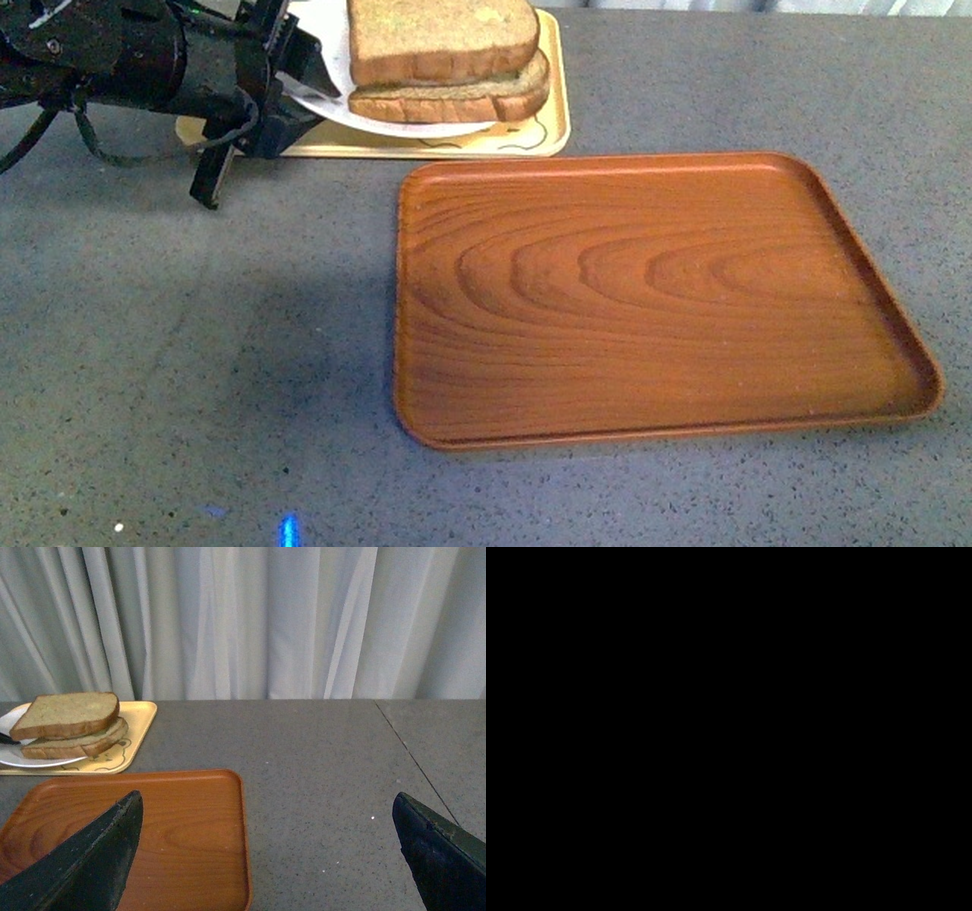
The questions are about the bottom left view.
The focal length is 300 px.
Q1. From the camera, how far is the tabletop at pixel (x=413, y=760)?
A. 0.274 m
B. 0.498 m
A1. B

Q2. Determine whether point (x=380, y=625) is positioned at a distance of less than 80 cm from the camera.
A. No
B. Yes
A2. B

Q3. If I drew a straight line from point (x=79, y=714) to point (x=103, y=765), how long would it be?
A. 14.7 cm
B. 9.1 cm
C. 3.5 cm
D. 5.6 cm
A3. B

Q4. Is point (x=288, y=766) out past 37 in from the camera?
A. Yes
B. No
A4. B

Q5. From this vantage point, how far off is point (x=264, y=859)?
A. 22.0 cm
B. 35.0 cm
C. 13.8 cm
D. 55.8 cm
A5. B

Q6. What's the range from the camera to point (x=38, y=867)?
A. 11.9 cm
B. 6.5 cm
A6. B

